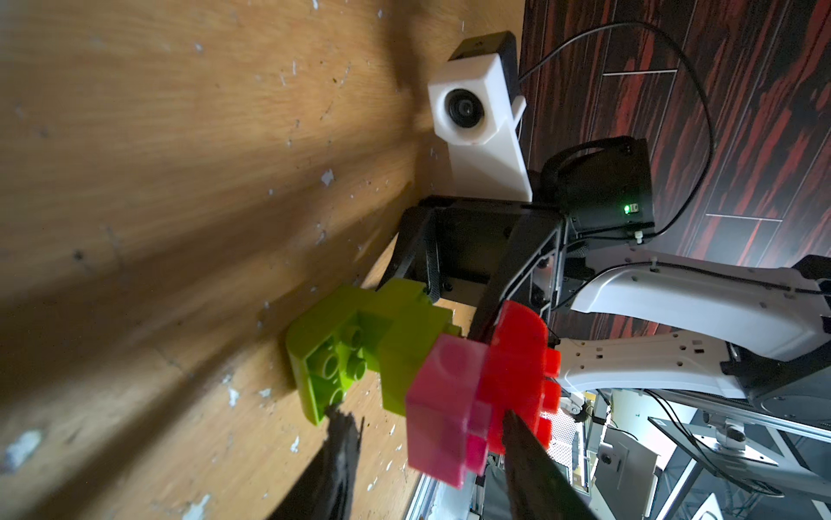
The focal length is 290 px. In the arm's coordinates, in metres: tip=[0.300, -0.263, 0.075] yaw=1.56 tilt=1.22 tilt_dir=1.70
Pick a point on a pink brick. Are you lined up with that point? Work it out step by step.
Pink brick: pixel (445, 395)
Where the gripper would land, going straight down: (426, 429)
Offset right in the image ≈ 0.002 m
Offset up in the image ≈ 0.013 m
Image right, in the arm's axes = (cos(yaw), sin(yaw)) = (cos(1.56), sin(1.56)) = (0.011, 1.000)
Image up, in the arm's axes = (-sin(yaw), cos(yaw)) = (-1.000, 0.011)
Move = offset right · image right + offset up · image up = 0.002 · (0.011, 1.000) + 0.013 · (-1.000, 0.011) = (-0.013, 0.002) m
Goal = tip + move = (0.300, -0.263) + (-0.013, 0.002) = (0.287, -0.261) m
Distance to move = √((-0.013)² + 0.002²) = 0.013 m
Lined up (within 0.02 m)? 0.013 < 0.02, so yes
